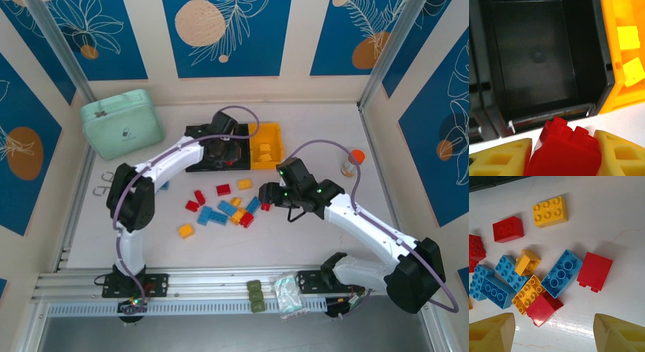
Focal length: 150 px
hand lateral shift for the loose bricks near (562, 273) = right: 0.011 metres
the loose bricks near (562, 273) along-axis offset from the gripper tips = 0.114 metres
